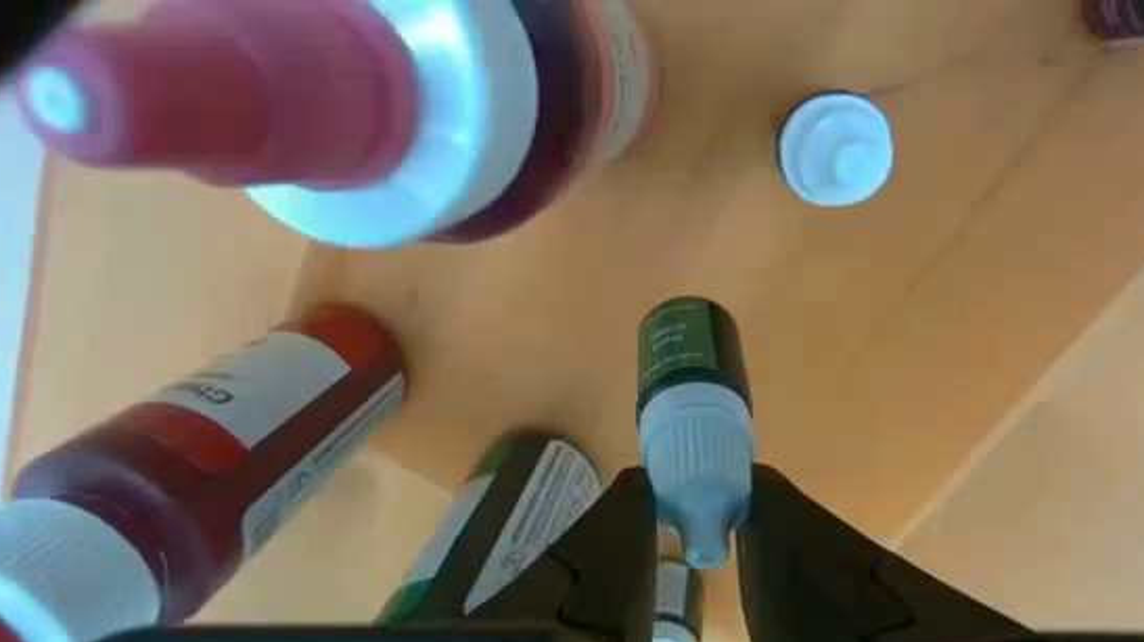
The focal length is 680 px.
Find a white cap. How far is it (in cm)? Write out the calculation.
Location: (837, 153)
Edges: (835, 93), (835, 205)
Apparent size = 205 − 93 = 112 px
Real size ≈ 1.8 cm
Distance = focal length × real size / apparent size = 680 × 1.8 / 112 = 10.9 cm
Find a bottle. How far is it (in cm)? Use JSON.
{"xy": [159, 498], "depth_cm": 10.8}
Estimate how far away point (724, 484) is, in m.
0.095
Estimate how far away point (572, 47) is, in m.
0.073
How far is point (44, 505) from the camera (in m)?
0.101
